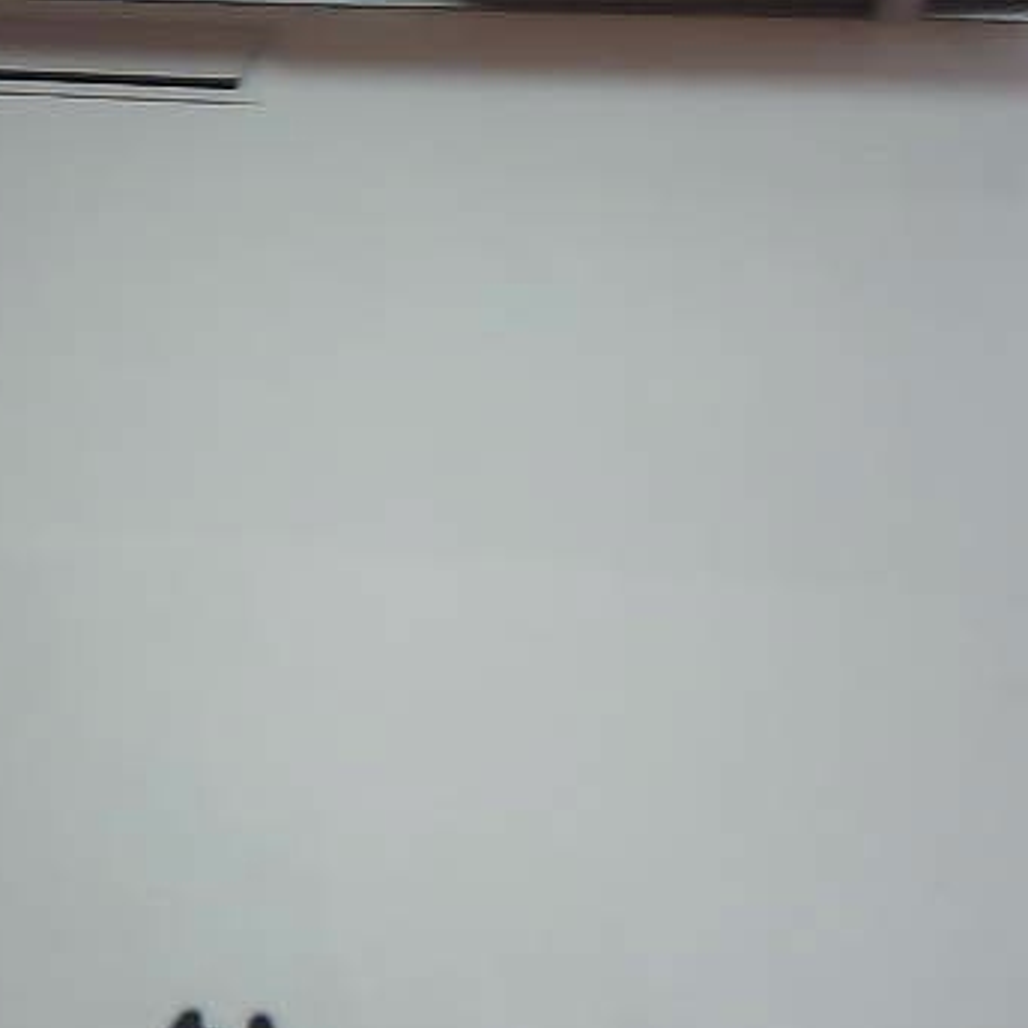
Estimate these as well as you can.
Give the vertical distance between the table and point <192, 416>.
0.0 cm.

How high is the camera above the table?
21.1 cm.

